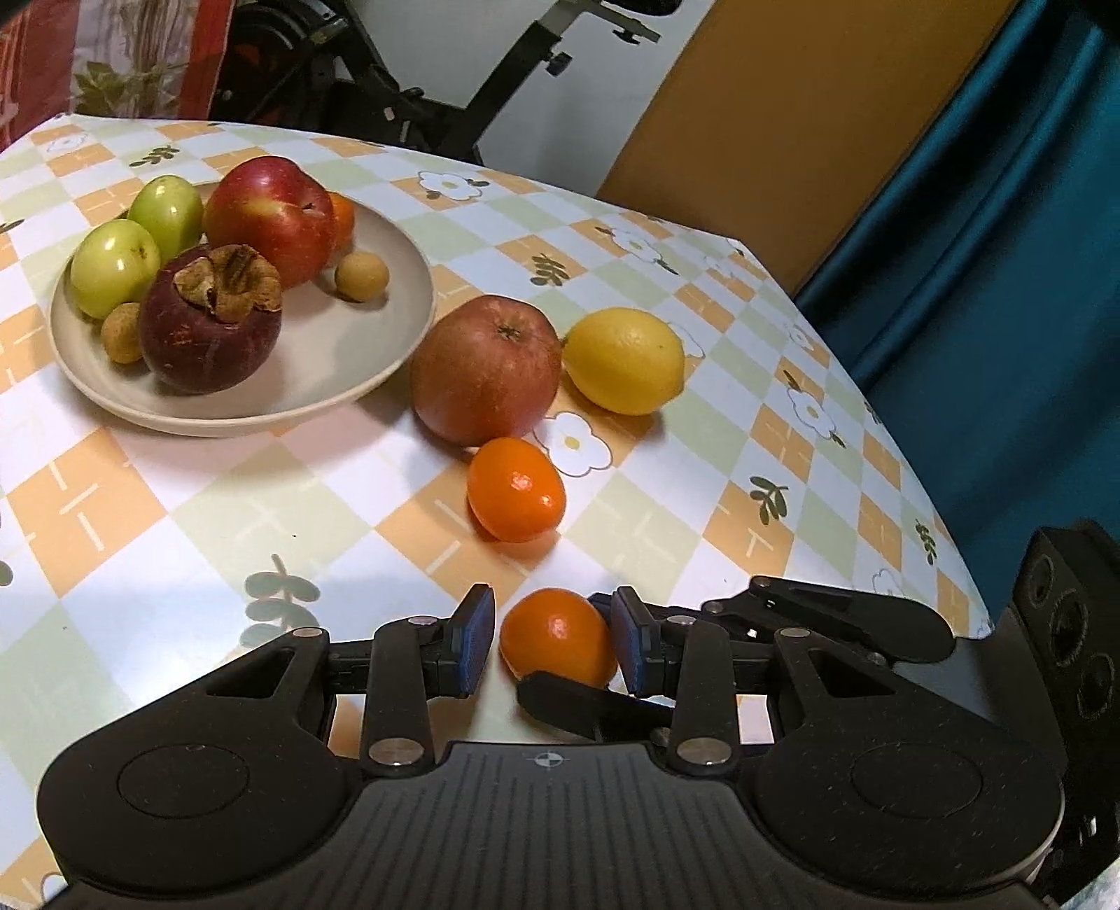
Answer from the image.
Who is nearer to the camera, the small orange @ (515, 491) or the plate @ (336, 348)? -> small orange
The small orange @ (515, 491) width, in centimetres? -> 3.4
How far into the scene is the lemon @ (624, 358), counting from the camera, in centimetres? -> 24.5
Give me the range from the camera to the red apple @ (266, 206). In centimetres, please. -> 17.7
